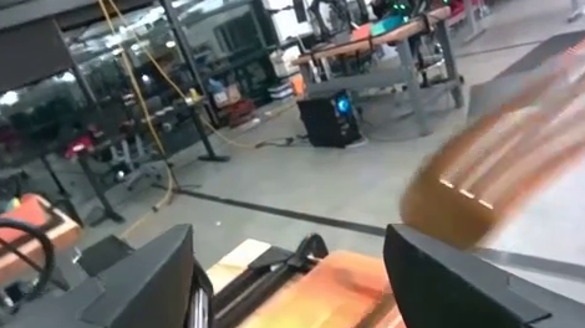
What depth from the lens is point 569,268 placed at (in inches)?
64.11

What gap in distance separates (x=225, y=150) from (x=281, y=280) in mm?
4519

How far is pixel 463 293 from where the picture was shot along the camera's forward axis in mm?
77

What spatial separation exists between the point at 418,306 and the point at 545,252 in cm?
197.0

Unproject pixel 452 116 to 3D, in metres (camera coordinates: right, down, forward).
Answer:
(1.316, -0.394, 3.481)

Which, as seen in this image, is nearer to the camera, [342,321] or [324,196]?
[342,321]

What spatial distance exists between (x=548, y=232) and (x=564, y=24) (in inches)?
152.73

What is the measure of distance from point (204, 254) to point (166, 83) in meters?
2.750

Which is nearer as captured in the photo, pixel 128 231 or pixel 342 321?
pixel 342 321

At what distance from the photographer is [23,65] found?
13.137 feet

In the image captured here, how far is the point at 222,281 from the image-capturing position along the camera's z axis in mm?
690

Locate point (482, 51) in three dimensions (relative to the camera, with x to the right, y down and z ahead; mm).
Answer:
(2186, -1301, 4903)

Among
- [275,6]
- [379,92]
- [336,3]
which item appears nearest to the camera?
[336,3]

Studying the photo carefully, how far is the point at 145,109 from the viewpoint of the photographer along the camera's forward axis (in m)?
4.443

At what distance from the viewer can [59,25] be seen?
13.806 feet

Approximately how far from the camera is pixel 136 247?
3270mm

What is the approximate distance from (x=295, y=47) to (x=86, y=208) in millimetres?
2981

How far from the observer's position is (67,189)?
4284mm

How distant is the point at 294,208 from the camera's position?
115.73 inches

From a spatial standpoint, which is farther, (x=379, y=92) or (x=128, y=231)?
(x=379, y=92)

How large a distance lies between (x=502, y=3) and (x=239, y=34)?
4.342 metres

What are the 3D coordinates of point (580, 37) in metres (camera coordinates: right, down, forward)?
(2.719, -1.193, 4.076)

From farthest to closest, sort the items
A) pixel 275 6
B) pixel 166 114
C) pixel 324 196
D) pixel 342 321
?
pixel 275 6, pixel 166 114, pixel 324 196, pixel 342 321
